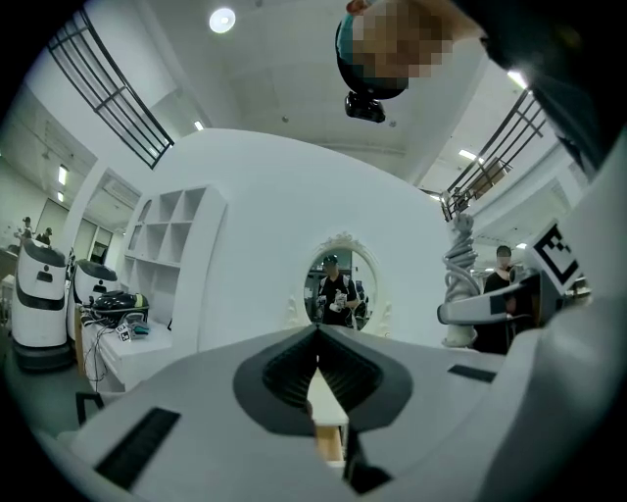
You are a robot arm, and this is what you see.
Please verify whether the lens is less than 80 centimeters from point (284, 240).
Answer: No
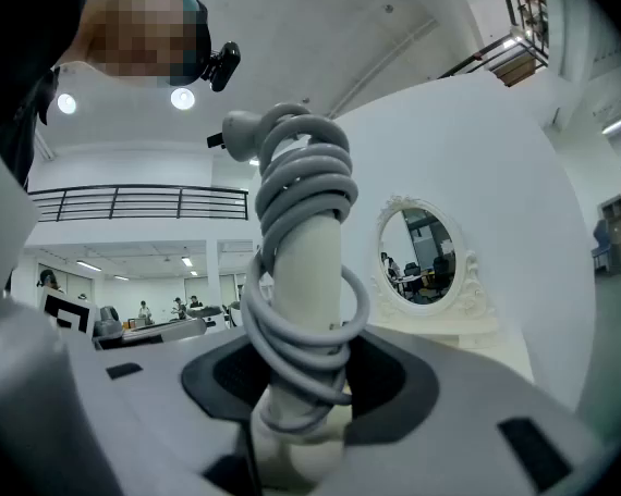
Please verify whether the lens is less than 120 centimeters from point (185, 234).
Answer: No
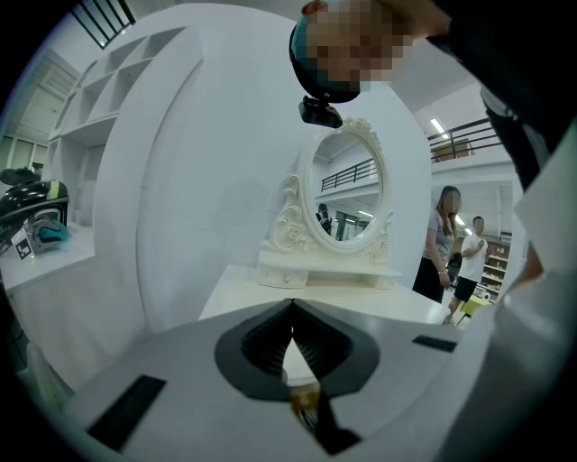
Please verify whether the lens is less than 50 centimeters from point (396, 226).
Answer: No
